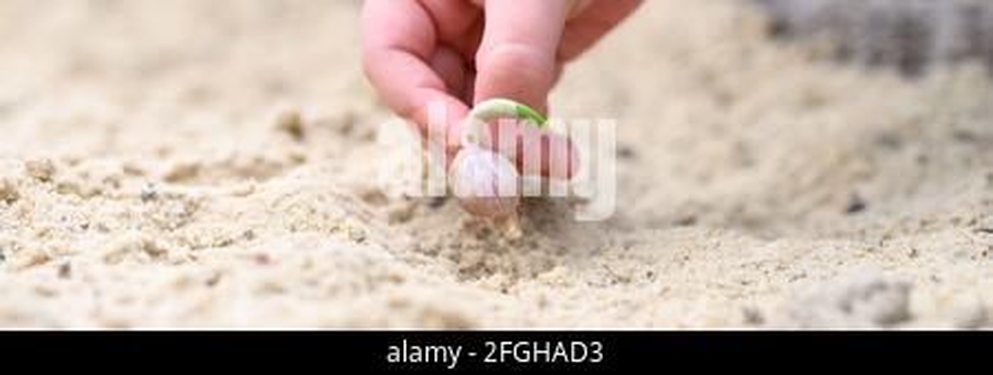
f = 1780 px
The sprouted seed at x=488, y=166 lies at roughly 38 centimeters from the camera.
